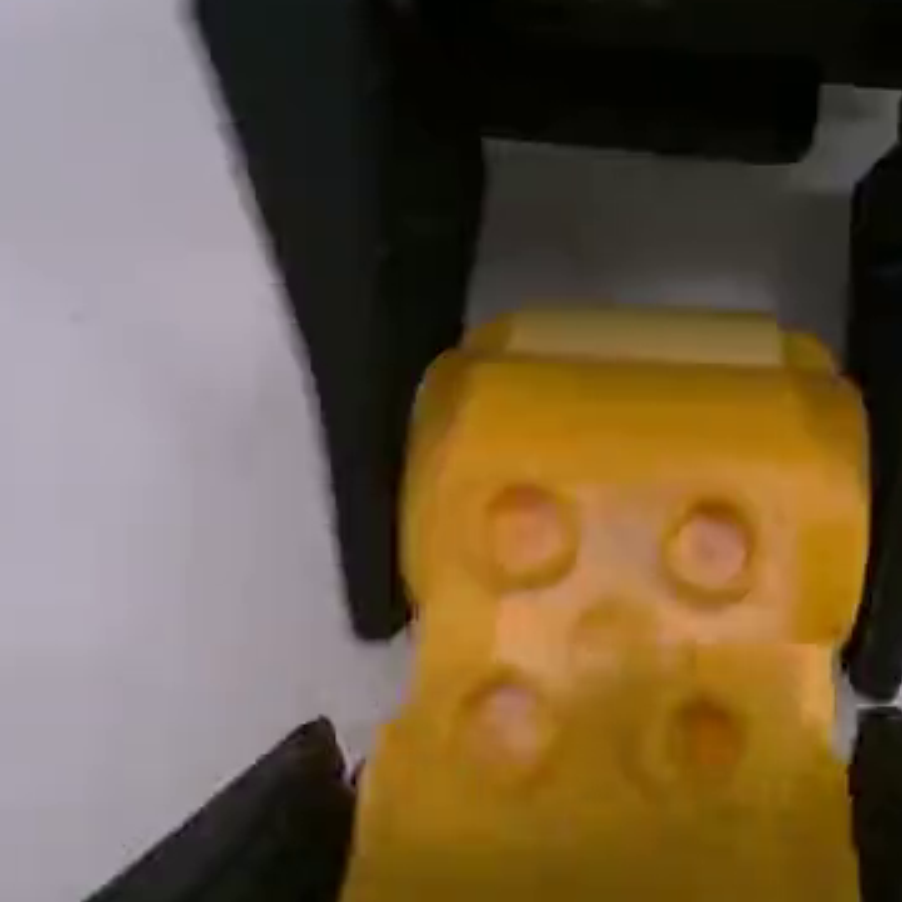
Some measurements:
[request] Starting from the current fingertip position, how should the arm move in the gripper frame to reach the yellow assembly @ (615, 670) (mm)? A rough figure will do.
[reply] 1 mm right, 6 mm up and 8 mm forward
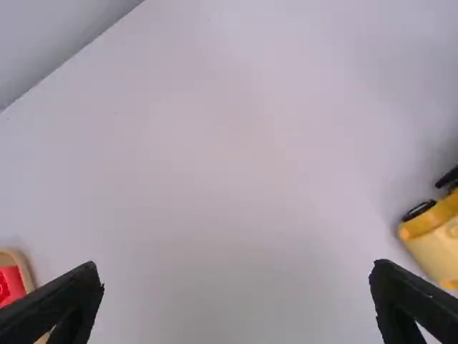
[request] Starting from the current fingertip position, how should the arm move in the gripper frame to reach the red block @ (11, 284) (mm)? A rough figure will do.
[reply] 220 mm left, 144 mm down and 126 mm forward
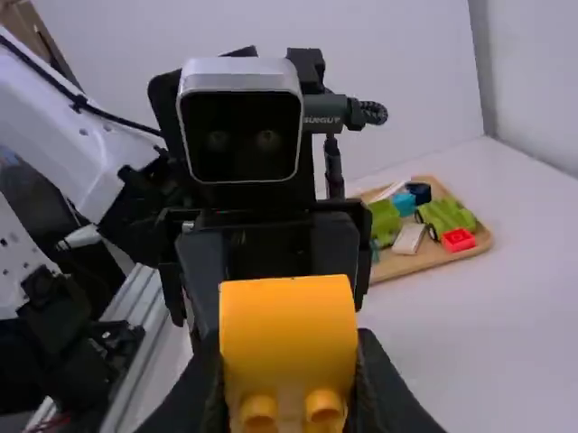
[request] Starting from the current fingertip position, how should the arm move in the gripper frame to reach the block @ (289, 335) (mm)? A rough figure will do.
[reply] 1 mm left, 14 mm up and 9 mm back
